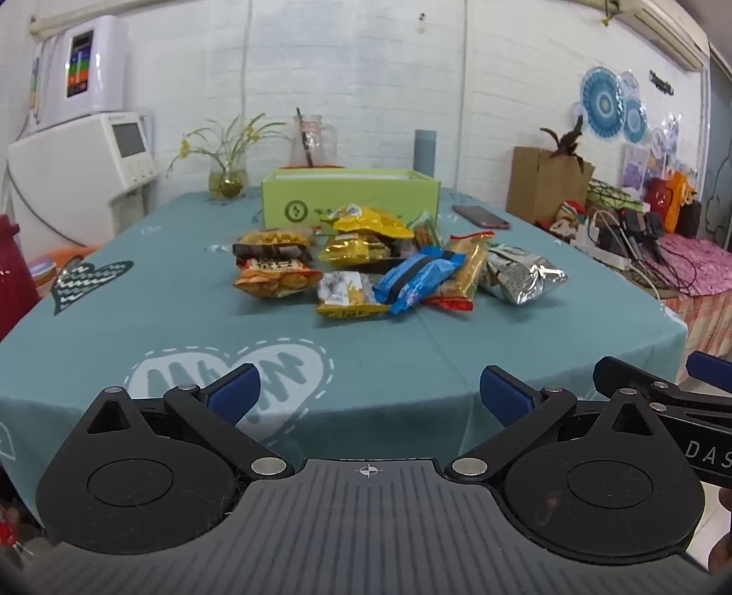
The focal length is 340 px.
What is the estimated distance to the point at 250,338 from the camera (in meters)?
0.279

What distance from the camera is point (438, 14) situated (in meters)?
0.811

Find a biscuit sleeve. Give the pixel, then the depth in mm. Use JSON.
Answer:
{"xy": [467, 270], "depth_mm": 343}

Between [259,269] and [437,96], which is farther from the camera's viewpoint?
[437,96]

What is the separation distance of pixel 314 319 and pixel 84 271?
1.278 feet

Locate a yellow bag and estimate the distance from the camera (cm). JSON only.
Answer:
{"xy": [371, 224], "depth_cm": 39.5}

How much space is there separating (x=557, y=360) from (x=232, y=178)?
824mm

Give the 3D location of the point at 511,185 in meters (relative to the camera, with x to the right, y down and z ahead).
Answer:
(0.485, -0.358, 1.101)

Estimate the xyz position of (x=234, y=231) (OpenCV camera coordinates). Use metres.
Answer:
(-0.238, -0.095, 0.543)

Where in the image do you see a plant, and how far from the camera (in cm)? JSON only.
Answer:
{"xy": [227, 181], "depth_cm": 79.1}

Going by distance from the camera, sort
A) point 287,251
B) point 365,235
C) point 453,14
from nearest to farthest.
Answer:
point 287,251 → point 365,235 → point 453,14

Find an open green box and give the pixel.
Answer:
[350,197]

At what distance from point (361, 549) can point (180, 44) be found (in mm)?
1152

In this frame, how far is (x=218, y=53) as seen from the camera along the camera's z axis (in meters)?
0.744

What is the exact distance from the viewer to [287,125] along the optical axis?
893mm

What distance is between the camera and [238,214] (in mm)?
649

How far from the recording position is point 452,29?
841 mm

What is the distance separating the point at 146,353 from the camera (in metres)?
0.243

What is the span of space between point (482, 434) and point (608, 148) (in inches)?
57.61

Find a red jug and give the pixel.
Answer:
(14,270)

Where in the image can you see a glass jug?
(314, 142)

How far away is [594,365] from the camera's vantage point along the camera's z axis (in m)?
0.261

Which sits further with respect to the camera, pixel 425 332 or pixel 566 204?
pixel 566 204
